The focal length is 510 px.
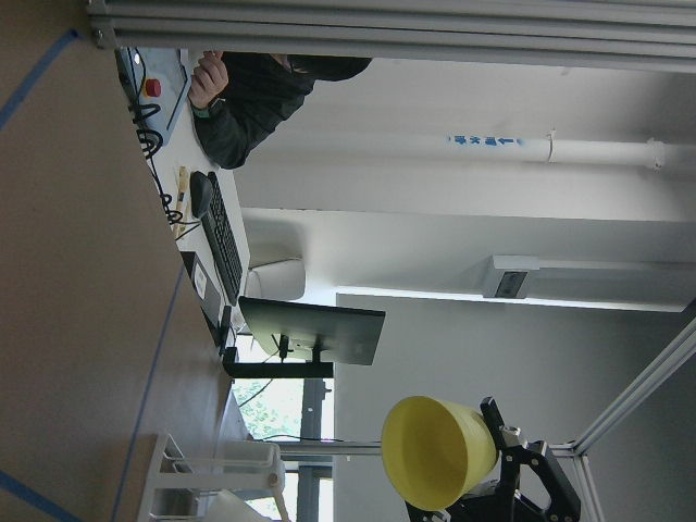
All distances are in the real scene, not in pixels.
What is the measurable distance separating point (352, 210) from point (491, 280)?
2.872 ft

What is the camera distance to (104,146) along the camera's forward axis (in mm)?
545

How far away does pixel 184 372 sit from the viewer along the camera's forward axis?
2.729 ft

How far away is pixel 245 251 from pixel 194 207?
1.981 ft

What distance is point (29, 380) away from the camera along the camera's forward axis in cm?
42.7

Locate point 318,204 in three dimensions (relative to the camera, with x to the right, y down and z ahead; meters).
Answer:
(-0.149, -0.289, 2.483)

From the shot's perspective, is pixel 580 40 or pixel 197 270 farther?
pixel 197 270

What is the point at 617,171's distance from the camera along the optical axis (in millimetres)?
2638

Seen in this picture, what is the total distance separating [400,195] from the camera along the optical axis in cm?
251.9

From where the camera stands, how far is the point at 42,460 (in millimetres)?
445

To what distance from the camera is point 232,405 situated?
1.167 metres

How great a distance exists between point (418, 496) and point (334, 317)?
0.676 m

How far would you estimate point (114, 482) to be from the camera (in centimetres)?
58.6

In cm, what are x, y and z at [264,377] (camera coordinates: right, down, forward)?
(-21.2, 28.8, 127.9)

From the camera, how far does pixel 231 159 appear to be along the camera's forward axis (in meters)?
1.325

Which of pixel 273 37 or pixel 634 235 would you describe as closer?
pixel 273 37

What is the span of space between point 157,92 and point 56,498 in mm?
607

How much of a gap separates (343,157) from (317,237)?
43.9 cm

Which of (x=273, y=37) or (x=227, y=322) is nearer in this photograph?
(x=273, y=37)

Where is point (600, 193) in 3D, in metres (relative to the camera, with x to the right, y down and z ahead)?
(1.276, -0.359, 2.556)

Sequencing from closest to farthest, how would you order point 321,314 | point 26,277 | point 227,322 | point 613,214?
point 26,277 < point 321,314 < point 227,322 < point 613,214

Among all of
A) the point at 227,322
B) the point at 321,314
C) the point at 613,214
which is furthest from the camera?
the point at 613,214

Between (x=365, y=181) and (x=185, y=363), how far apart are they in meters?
1.850
